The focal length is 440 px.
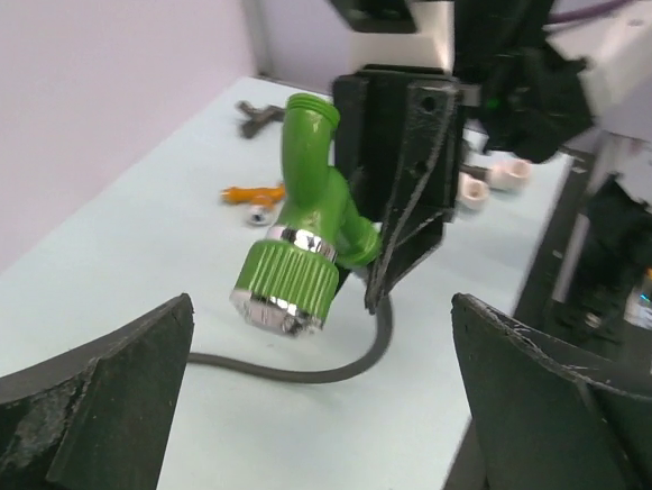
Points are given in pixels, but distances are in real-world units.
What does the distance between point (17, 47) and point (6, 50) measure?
0.049 feet

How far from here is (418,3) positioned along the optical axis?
8.47 inches

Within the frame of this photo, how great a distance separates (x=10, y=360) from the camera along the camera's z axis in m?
0.574

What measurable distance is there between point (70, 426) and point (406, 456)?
439 millimetres

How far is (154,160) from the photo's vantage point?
32.47 inches

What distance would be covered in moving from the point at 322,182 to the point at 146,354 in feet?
0.297

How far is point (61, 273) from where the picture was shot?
0.664 meters

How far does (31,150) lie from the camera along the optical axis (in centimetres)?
65.8

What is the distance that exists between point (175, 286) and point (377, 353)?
1.000 ft

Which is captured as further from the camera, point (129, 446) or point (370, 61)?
point (370, 61)

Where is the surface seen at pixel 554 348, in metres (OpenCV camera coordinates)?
(0.052, 0.024, 0.099)

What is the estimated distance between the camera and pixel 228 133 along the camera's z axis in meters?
0.860

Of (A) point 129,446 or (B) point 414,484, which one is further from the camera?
(B) point 414,484

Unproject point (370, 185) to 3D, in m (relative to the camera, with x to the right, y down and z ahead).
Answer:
(0.027, -0.035, 0.266)

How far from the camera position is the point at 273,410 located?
1.626 feet

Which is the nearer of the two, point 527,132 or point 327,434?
point 527,132

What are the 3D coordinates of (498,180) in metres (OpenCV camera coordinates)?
(0.265, -0.099, 0.671)

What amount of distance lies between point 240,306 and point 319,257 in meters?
0.034

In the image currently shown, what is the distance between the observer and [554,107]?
298 mm

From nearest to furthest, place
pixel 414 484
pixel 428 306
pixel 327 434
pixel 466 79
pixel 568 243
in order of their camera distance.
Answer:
pixel 466 79, pixel 414 484, pixel 327 434, pixel 428 306, pixel 568 243

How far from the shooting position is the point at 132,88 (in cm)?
77.0

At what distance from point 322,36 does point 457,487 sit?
839 mm

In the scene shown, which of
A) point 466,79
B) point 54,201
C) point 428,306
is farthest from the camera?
point 54,201
